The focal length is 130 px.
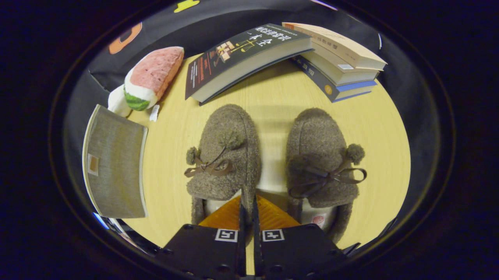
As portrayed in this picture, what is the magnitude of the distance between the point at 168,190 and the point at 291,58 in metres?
0.437

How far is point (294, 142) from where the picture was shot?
0.146m

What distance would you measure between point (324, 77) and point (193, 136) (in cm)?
28.0

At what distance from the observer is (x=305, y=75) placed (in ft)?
0.755

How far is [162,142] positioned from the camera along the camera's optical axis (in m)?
0.217

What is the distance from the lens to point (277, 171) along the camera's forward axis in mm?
172

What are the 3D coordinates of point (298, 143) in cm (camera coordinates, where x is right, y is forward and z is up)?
(5.3, 14.3, -0.2)

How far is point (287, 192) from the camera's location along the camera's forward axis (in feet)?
0.514

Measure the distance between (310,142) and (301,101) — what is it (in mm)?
116

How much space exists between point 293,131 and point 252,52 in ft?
0.518

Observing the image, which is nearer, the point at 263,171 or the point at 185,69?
the point at 263,171

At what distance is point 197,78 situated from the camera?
0.658 ft

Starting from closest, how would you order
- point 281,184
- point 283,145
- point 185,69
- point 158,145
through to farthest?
point 281,184
point 283,145
point 158,145
point 185,69

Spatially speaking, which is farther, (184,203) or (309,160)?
(184,203)

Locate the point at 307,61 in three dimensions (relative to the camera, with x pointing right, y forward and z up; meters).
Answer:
(0.115, 0.191, 0.195)

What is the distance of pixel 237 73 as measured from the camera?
18.2cm

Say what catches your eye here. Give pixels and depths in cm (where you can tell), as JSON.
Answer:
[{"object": "dark-covered book", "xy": [242, 54], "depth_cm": 15.9}, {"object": "storage box", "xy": [115, 163]}, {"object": "watermelon-slice plush toy", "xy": [150, 78]}]

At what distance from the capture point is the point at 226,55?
0.178m
